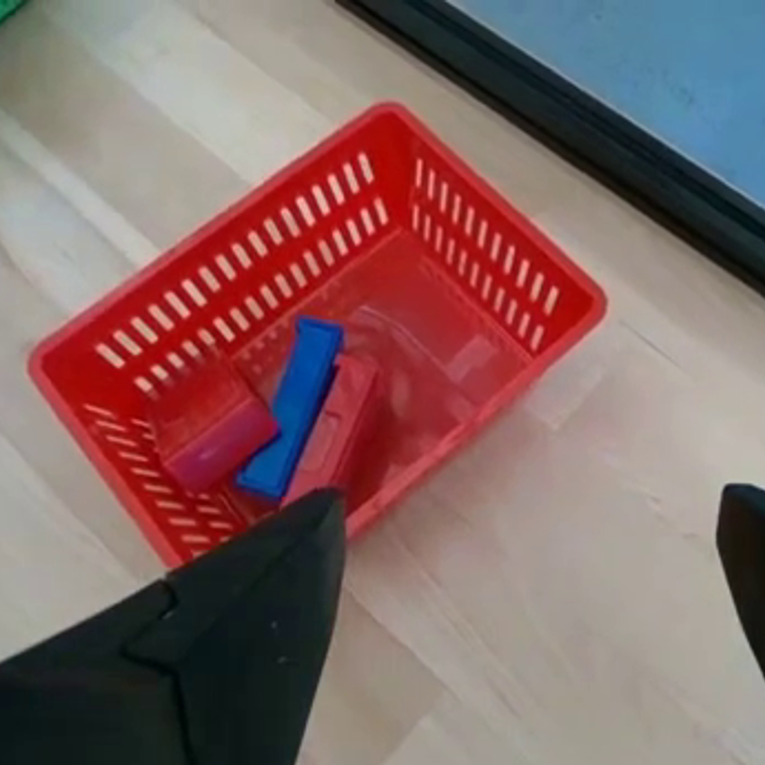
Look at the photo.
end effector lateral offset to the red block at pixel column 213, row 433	Left: 9.3 centimeters.
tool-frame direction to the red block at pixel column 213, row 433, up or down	Down.
